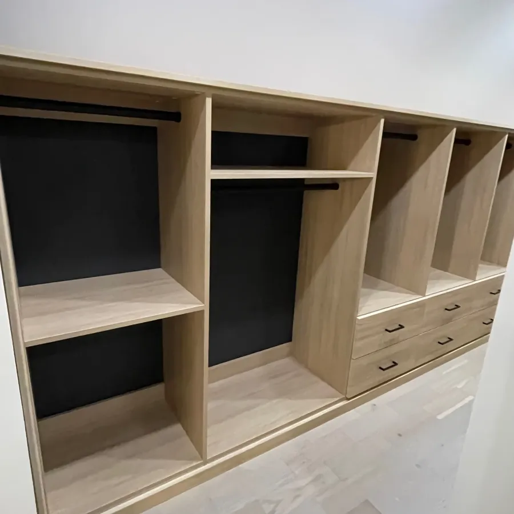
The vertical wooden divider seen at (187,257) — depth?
2.95 metres.
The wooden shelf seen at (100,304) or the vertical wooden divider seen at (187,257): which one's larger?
The vertical wooden divider.
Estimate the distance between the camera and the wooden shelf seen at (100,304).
2.81 metres.
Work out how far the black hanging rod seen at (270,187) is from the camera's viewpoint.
3.28 metres.
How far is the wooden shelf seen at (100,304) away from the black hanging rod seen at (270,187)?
1.23 metres.
